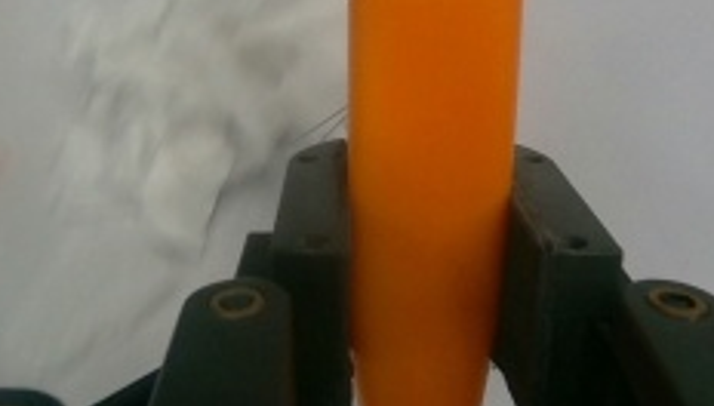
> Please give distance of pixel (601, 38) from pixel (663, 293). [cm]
17.1
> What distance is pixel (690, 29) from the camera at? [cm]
22.2
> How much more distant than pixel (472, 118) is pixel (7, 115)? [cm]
15.2
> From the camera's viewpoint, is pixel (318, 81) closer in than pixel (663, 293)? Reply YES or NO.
NO.
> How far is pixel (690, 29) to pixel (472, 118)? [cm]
17.7
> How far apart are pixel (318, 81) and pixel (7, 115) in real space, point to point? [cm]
11.2
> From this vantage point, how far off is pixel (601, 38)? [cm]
22.3
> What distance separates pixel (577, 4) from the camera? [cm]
22.8
